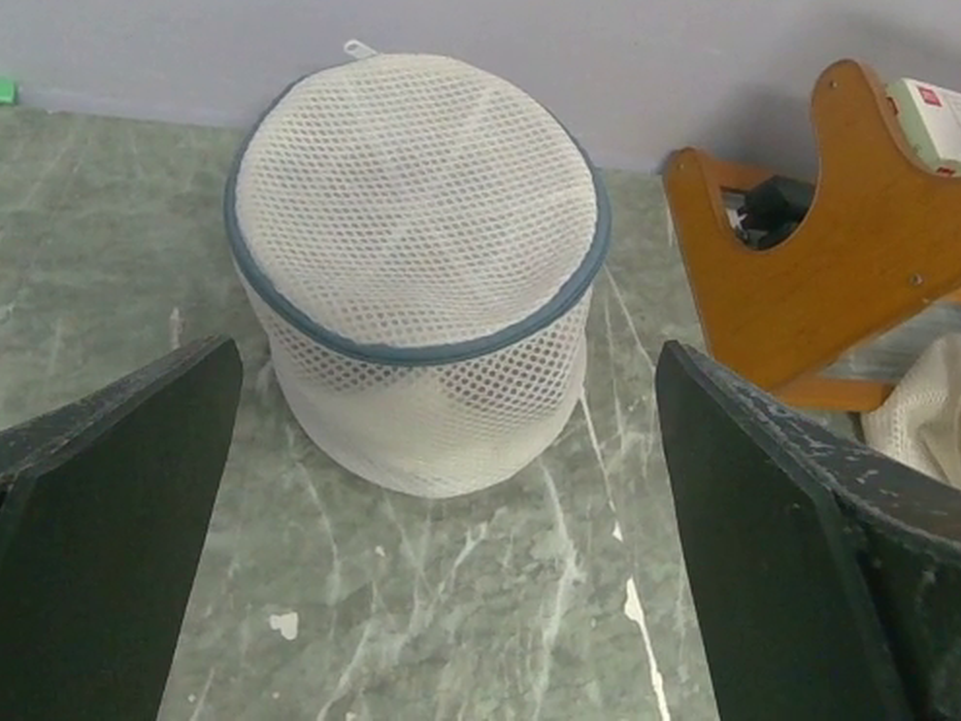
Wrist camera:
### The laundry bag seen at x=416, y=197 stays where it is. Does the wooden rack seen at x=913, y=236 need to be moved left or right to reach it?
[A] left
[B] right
A

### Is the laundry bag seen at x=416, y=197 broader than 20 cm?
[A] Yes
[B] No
B

